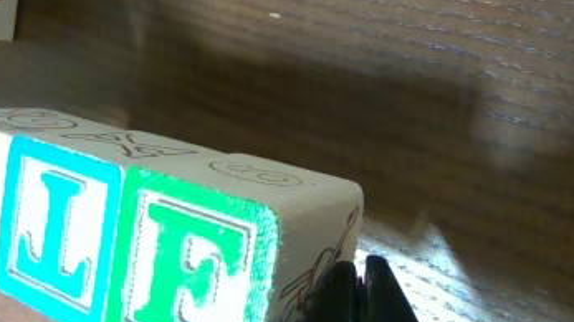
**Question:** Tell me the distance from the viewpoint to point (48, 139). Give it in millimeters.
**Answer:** It's 101 millimeters away.

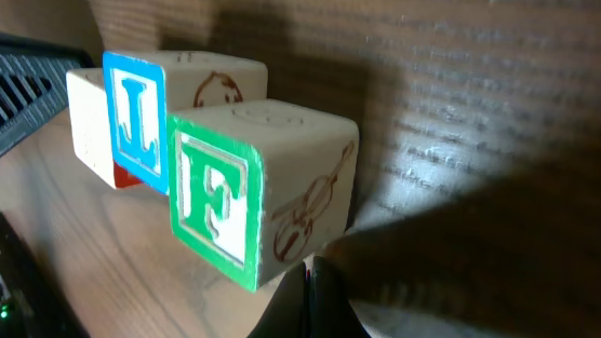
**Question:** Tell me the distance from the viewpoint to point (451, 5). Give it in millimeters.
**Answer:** It's 61 millimeters away.

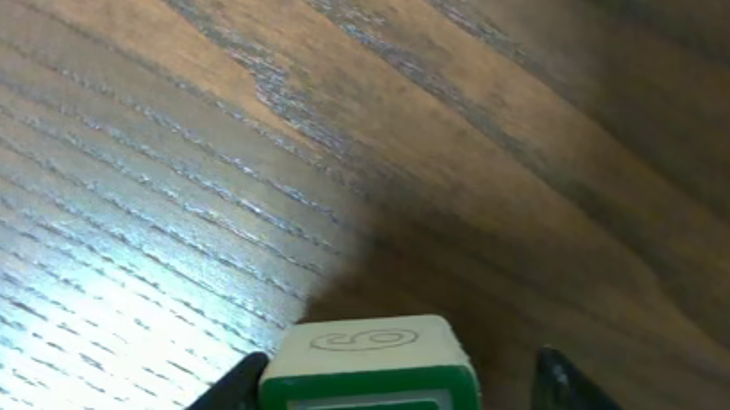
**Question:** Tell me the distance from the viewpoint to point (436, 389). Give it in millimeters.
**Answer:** It's 77 millimeters away.

